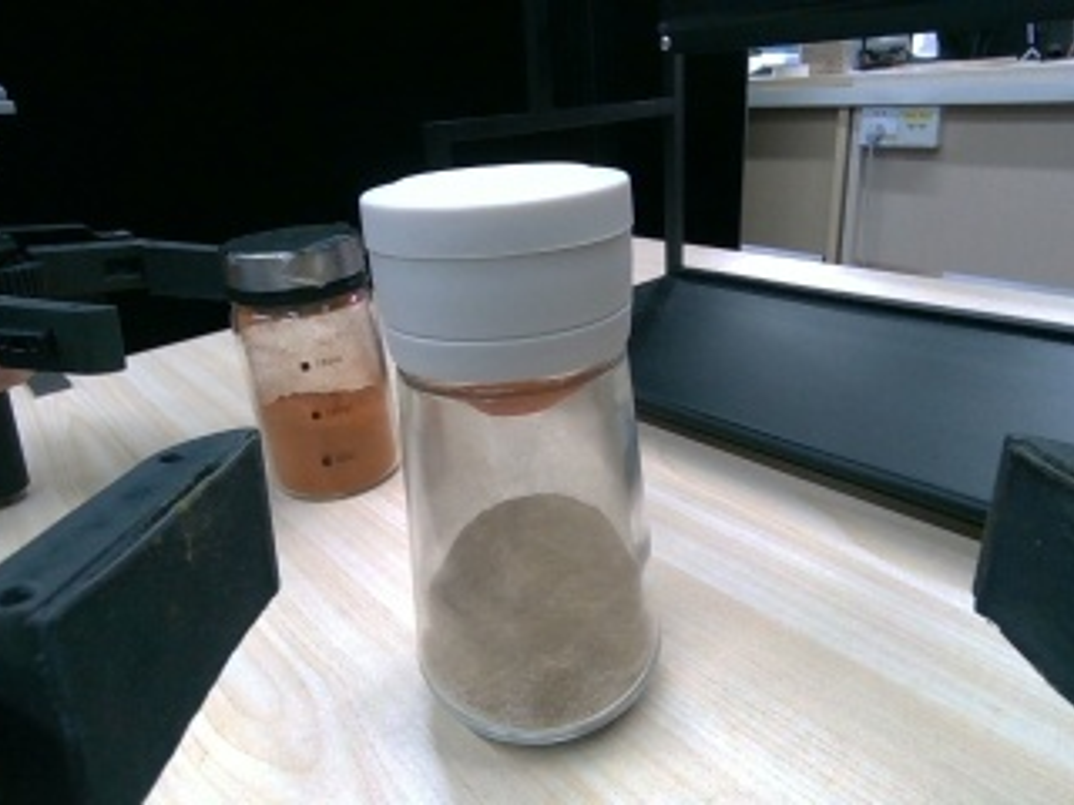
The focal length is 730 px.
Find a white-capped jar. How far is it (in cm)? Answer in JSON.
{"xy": [498, 243], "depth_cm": 13.6}
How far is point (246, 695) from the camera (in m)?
0.215
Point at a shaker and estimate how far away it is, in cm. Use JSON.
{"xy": [300, 276], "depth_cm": 28.6}
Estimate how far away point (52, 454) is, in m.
0.376
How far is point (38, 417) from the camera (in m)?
0.420
